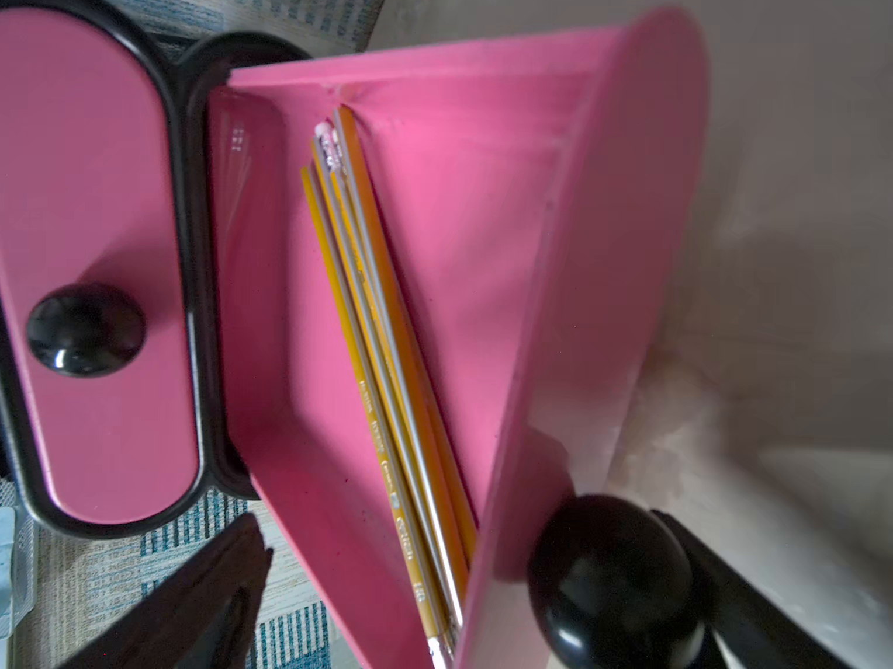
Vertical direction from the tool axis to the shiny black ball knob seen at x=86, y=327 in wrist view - up
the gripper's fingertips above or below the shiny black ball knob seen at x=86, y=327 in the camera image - below
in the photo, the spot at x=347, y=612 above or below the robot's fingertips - below
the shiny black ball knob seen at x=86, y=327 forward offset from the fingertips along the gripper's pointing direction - 5.1 centimetres
